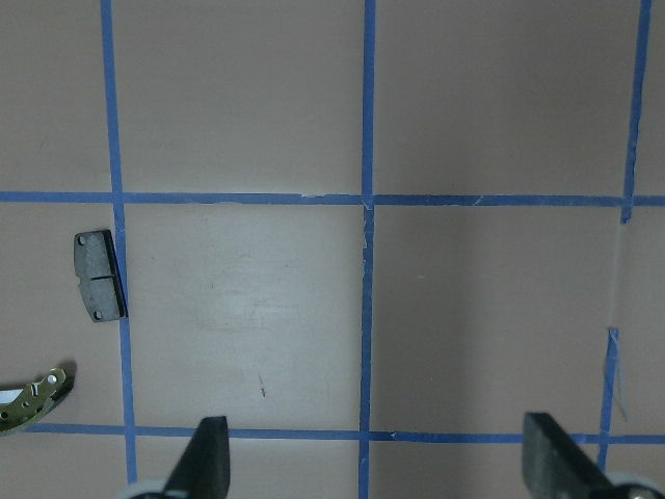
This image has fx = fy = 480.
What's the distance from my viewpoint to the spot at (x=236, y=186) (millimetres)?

455 millimetres

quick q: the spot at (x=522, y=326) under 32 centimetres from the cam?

no

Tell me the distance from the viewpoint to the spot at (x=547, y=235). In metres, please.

0.456 metres

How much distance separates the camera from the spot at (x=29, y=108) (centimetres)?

44.9 centimetres

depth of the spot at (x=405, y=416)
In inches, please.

19.1 inches

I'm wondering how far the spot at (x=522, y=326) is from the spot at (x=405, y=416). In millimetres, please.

145 millimetres

